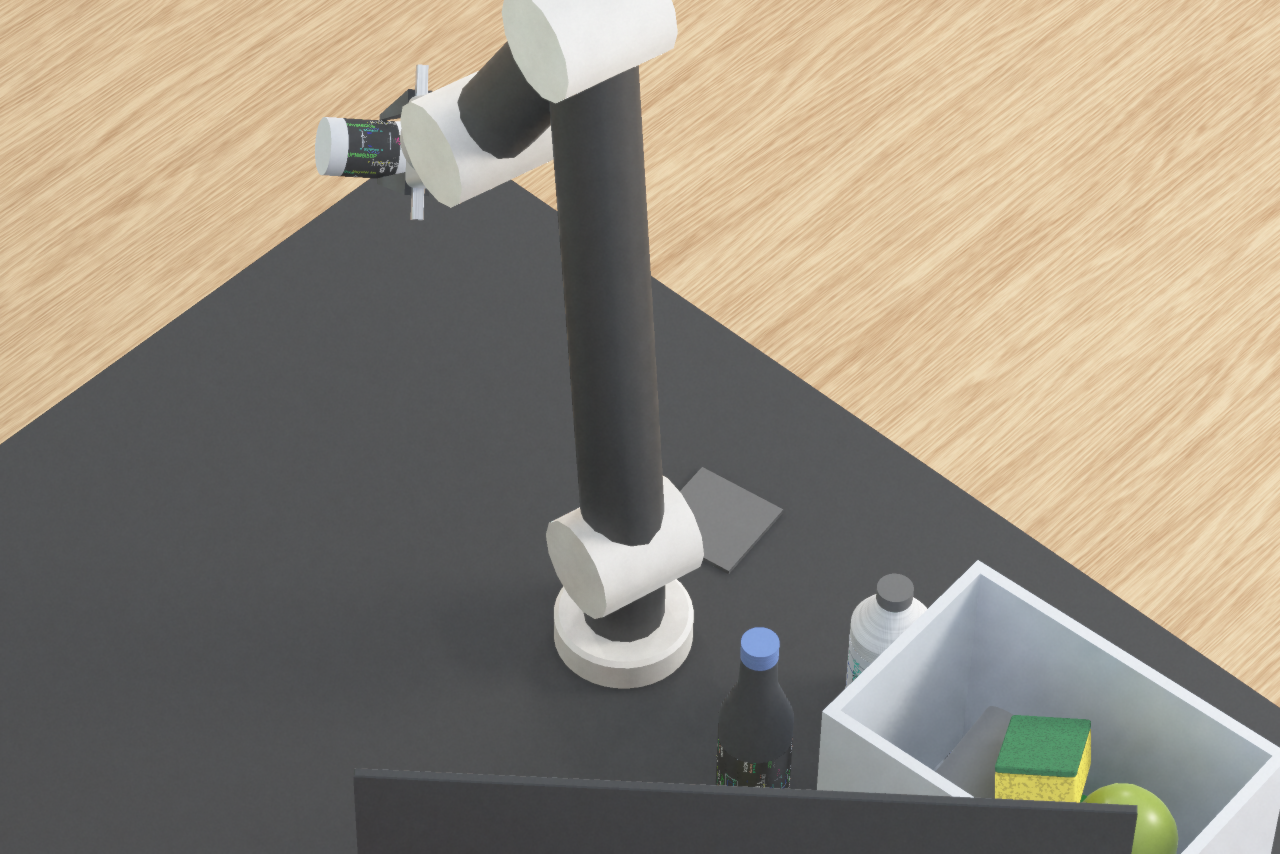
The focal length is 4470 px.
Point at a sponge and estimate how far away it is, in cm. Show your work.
Pixel: (1044, 759)
Edge pixels: (998, 756), (1090, 760)
Apparent size = sqrt((1090 - 998)^2 + (760 - 756)^2) = 92 px
Actual size ≈ 7.3 cm
Depth = focal length * actual size / apparent size = 4470 * 7.3 / 92 = 354.7 cm
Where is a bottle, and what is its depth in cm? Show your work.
Pixel: (358, 148)
Edge pixels: (359, 177), (362, 119)
Apparent size = sqrt((362 - 359)^2 + (177 - 119)^2) = 58 px
Actual size ≈ 4.9 cm
Depth = focal length * actual size / apparent size = 4470 * 4.9 / 58 = 377.6 cm
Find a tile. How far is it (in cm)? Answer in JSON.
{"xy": [727, 518], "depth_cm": 386.7}
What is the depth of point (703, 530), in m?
3.857
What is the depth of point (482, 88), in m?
3.428
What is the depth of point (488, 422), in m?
3.943
